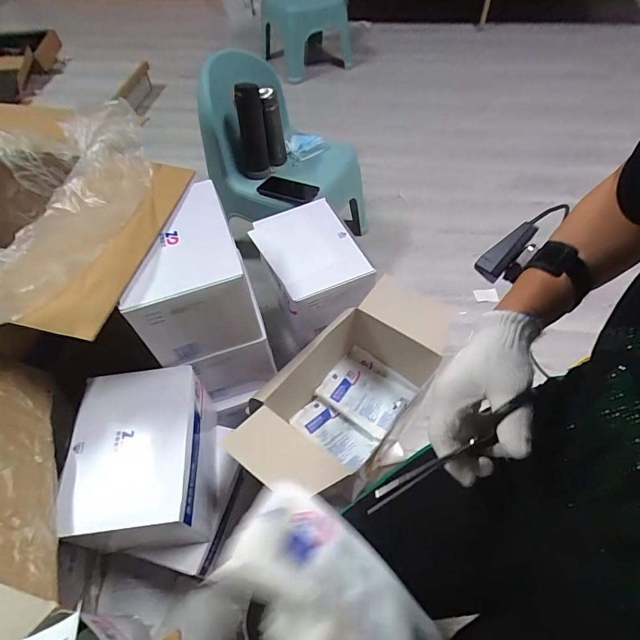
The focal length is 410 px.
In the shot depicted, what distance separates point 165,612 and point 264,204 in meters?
0.997

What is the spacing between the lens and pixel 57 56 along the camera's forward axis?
1799 mm

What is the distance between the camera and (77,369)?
0.728 m

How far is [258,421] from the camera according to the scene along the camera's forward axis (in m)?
0.668

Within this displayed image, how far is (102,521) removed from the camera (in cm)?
59.2

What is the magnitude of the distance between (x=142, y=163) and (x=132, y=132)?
0.204ft

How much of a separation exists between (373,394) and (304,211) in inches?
18.73

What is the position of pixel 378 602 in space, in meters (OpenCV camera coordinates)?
(0.045, 0.217, 0.315)

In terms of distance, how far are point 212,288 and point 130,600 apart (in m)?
0.687

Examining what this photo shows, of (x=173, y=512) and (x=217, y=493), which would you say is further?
(x=217, y=493)

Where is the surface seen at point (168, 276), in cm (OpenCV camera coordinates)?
(-25.1, -7.2, 67.9)

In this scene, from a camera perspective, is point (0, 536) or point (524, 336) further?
point (0, 536)

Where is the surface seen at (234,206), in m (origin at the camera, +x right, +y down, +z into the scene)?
(-0.245, -0.324, 1.174)

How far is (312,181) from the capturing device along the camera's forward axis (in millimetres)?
1319

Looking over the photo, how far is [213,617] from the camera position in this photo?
85.2 cm

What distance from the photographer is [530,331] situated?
0.393m

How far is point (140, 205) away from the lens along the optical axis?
701 millimetres

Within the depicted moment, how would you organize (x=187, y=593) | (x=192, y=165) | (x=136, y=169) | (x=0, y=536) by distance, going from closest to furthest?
(x=0, y=536) → (x=136, y=169) → (x=187, y=593) → (x=192, y=165)

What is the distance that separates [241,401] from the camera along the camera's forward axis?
92.9 centimetres

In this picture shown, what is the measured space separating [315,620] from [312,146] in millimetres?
1269

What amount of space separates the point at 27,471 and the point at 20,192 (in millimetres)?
689

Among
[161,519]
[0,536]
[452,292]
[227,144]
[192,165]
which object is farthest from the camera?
[192,165]

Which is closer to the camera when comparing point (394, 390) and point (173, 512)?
point (173, 512)
